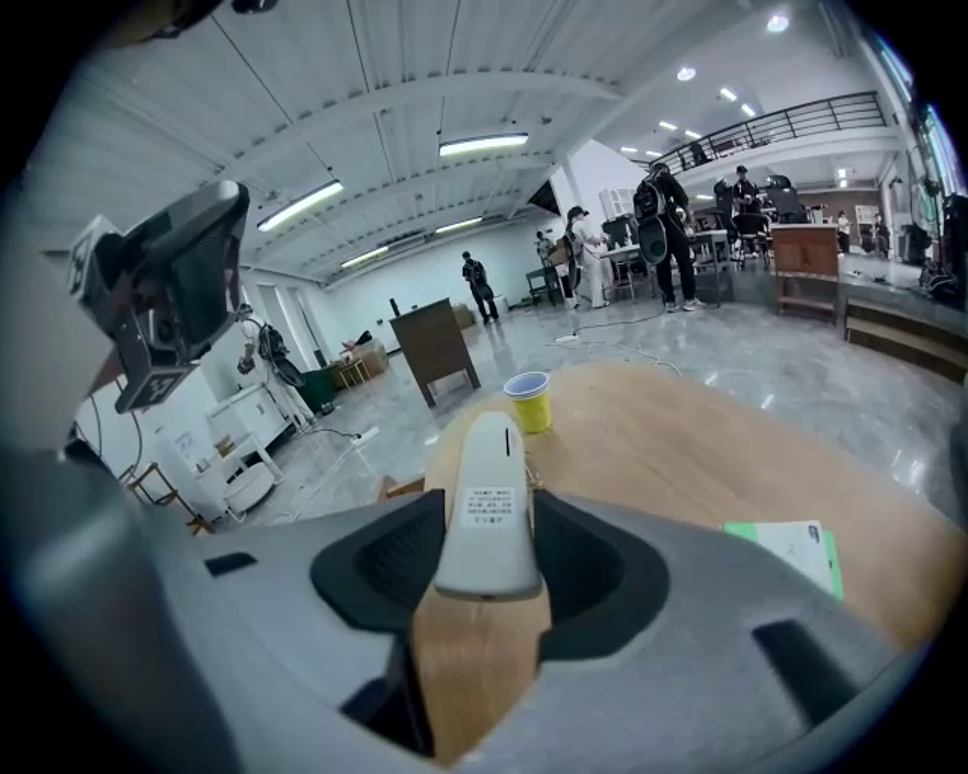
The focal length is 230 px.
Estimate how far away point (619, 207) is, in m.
3.782
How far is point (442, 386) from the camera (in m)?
2.200
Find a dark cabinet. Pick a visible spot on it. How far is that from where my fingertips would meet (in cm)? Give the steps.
Where the fingertips would meet: at (473, 484), depth ≈ 10.7 cm
Dark cabinet: at (433, 348), depth ≈ 168.4 cm
Ahead = object depth - fingertip depth = 168.4 - 10.7 = 157.7 cm
Right of the fingertips ≈ -40.8 cm
Down from the fingertips ≈ -28.1 cm
Total distance = sqrt(ahead^2 + right^2 + down^2) = sqrt(157.7^2 + (-40.8)^2 + (-28.1)^2) = 165.3 cm
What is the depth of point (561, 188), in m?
3.594
